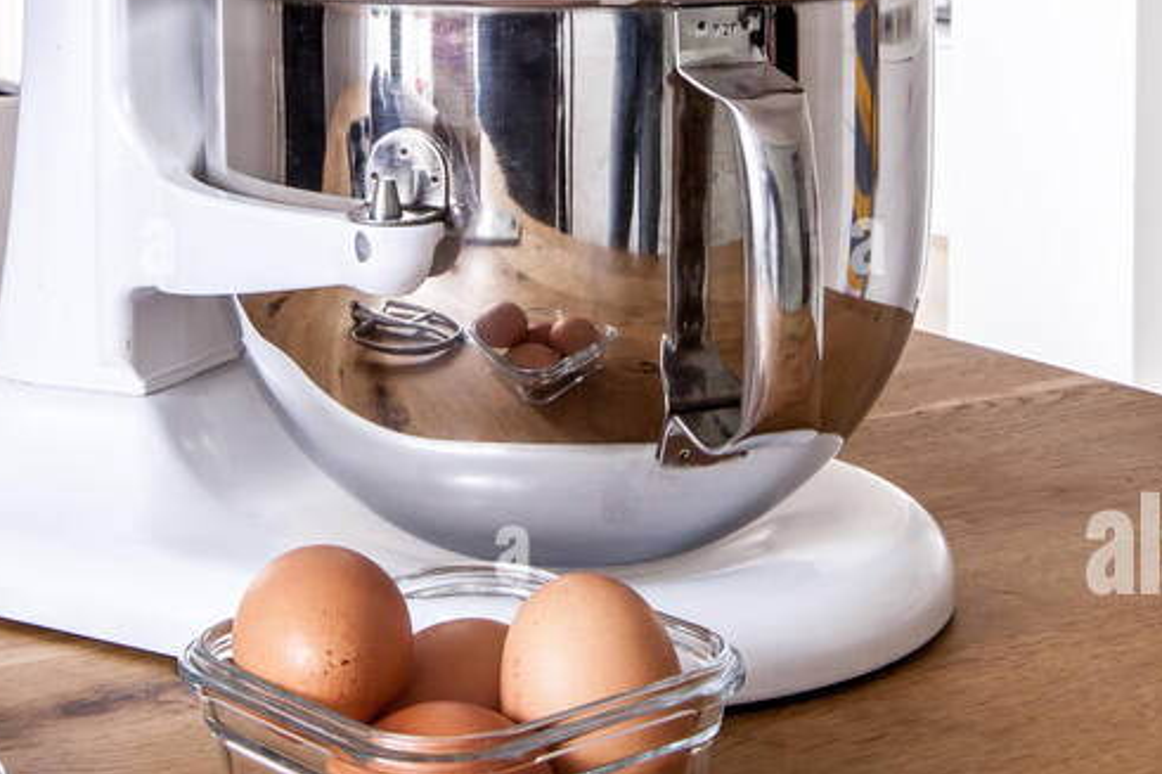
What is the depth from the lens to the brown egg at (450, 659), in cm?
64.1
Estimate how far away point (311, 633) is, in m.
0.62
